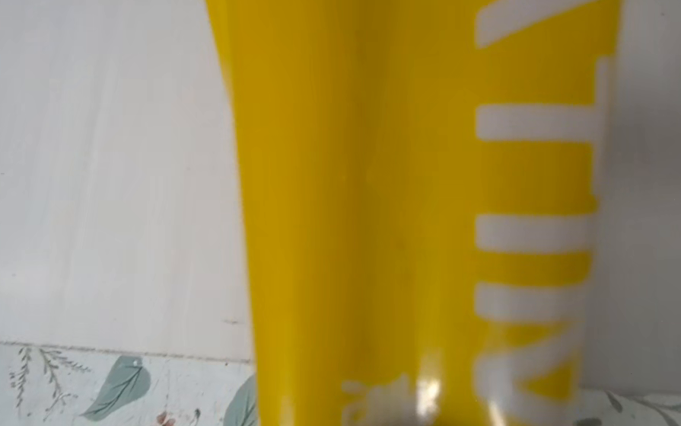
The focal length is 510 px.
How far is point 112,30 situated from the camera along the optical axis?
190 millimetres

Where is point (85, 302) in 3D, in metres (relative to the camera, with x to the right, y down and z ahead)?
(-0.077, 0.024, 0.177)

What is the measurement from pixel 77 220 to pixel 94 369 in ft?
0.311

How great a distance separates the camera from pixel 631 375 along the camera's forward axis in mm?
121

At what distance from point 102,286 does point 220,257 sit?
1.60 inches

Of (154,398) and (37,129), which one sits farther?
(154,398)

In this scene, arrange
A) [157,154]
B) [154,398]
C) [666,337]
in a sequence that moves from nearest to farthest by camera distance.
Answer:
[666,337] → [157,154] → [154,398]

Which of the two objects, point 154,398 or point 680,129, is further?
point 154,398

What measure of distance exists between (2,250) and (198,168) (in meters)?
0.074

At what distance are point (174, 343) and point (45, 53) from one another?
11.3 centimetres

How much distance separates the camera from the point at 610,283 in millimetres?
123

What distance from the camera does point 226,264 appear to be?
162 mm

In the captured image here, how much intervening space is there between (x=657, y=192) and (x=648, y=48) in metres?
0.037

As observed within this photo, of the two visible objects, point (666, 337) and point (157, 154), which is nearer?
point (666, 337)

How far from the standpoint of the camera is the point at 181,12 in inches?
7.09

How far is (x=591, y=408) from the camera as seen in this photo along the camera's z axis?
18.0cm

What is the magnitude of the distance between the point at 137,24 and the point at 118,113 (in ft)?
0.101

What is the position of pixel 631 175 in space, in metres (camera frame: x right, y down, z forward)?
(0.075, -0.009, 0.124)

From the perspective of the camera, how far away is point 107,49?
189 mm

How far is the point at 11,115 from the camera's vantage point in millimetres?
200

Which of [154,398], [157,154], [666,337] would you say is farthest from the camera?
[154,398]

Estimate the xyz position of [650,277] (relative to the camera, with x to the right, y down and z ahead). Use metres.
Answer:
(0.077, 0.015, 0.120)

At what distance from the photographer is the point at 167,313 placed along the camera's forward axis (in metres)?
0.167
